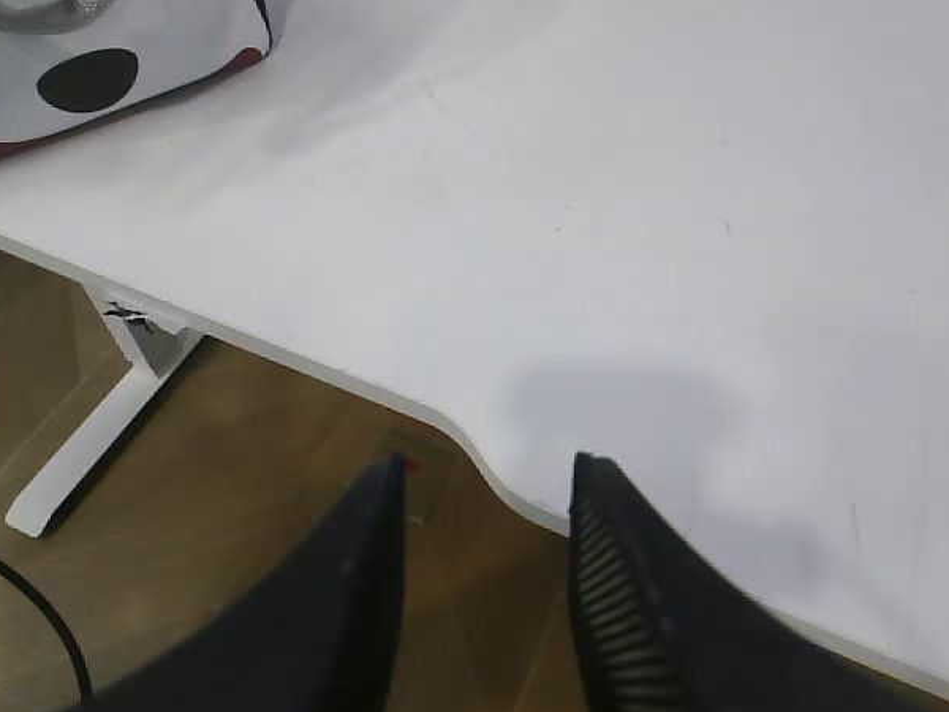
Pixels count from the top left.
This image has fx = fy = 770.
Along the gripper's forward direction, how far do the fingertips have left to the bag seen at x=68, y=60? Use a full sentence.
The remaining forward travel before the fingers are even with the bag seen at x=68, y=60 is 0.348m.
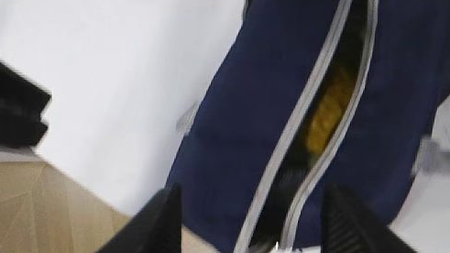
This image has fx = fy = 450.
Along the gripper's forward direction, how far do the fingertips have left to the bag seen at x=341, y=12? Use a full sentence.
The remaining forward travel before the fingers are even with the bag seen at x=341, y=12 is 0.143m.
